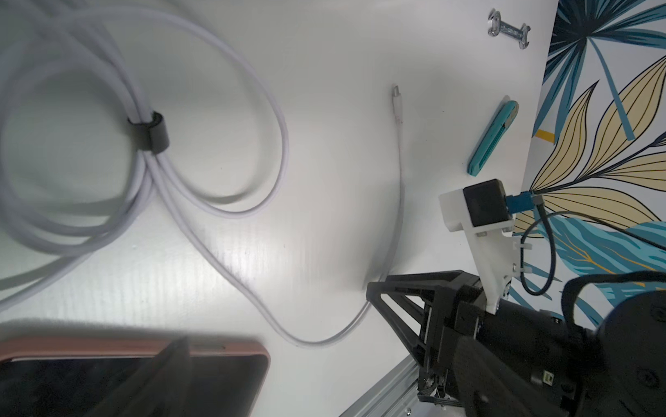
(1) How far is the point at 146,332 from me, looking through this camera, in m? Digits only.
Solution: 0.151
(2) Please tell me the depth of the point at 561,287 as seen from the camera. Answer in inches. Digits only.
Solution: 24.5
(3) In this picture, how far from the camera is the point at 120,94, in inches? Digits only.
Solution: 4.2
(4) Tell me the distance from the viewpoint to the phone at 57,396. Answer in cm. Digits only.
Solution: 12.6
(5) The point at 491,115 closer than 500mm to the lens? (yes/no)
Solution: Yes.
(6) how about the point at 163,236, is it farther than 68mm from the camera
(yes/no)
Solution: Yes.
